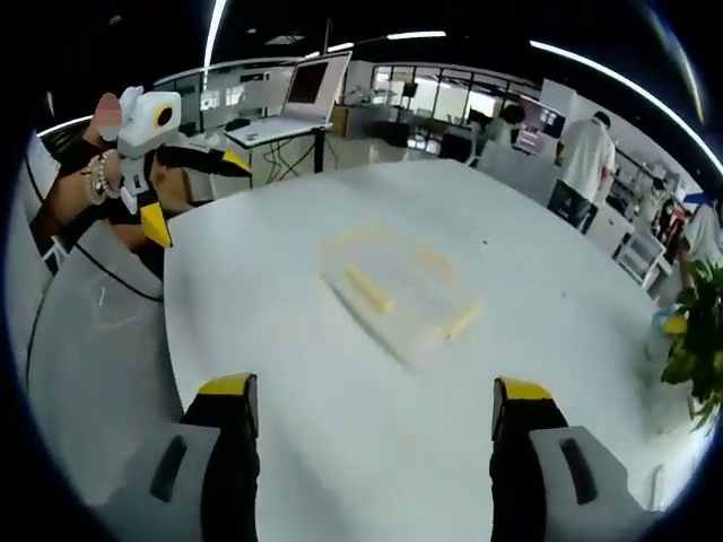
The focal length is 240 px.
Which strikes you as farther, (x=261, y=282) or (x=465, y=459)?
(x=261, y=282)

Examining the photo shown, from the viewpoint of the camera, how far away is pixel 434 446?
0.186 metres

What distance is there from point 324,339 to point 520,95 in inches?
137.94

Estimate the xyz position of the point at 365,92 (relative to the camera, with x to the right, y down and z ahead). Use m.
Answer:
(-0.095, -3.829, 3.912)

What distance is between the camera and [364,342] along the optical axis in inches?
10.72

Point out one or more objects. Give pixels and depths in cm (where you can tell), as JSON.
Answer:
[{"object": "laptop", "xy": [296, 102], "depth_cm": 64.6}, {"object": "container", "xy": [398, 289], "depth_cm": 34.2}, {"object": "table", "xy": [340, 452], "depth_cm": 17.8}, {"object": "grey chair", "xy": [90, 340]}]

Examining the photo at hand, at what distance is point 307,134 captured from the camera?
0.575m

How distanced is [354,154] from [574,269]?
3467 millimetres

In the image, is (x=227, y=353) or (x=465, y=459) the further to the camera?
(x=227, y=353)

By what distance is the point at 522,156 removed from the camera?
40.48 inches

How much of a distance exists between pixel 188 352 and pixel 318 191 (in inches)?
18.60

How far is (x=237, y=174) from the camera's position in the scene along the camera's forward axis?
254 millimetres

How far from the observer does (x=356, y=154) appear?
10.881ft

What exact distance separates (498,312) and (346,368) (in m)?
0.242

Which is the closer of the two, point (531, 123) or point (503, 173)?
point (503, 173)

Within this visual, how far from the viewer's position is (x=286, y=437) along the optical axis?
180mm

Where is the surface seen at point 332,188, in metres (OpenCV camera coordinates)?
(-0.097, -0.229, 0.590)

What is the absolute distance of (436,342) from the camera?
0.281 metres
